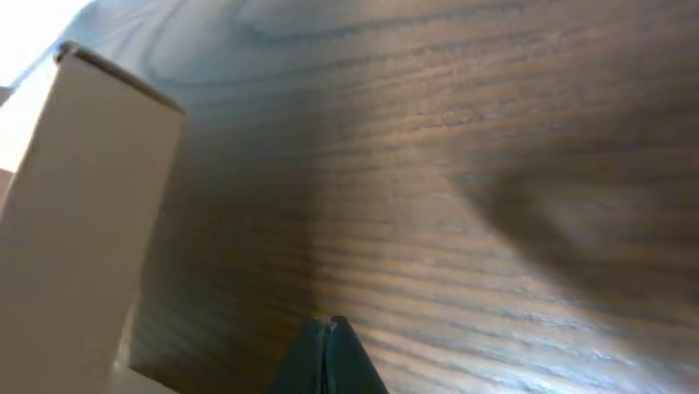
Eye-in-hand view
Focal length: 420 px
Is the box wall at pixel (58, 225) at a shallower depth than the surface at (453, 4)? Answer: Yes
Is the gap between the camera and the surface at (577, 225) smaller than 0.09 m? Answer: No
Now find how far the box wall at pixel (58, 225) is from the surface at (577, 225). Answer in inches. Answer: Approximately 5.7 in
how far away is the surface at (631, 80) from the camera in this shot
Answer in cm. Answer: Approximately 11.0 cm
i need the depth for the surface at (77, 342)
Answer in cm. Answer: Approximately 11.7 cm
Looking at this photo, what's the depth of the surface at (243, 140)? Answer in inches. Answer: Approximately 8.5 in
